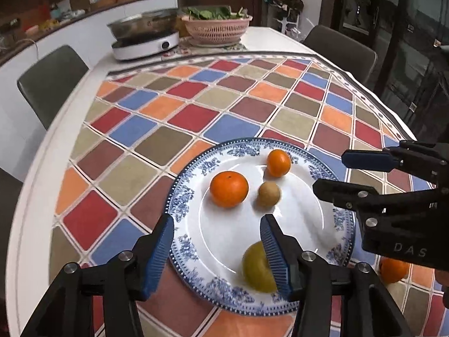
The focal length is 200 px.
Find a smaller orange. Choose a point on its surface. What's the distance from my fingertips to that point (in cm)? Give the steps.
Where the fingertips would meet: at (216, 219), depth ≈ 13.1 cm
Smaller orange: at (279, 162), depth ≈ 22.7 cm
Ahead = object depth − fingertip depth = 22.7 − 13.1 = 9.6 cm
Right of the fingertips ≈ 7.4 cm
Down from the fingertips ≈ -4.1 cm
Total distance = √(ahead² + right² + down²) = √(9.6² + 7.4² + (-4.1)²) = 12.8 cm
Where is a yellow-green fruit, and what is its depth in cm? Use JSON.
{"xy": [256, 267], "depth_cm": 13.5}
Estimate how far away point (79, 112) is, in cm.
36.6
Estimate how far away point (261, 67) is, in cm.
46.9
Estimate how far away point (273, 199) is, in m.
0.204
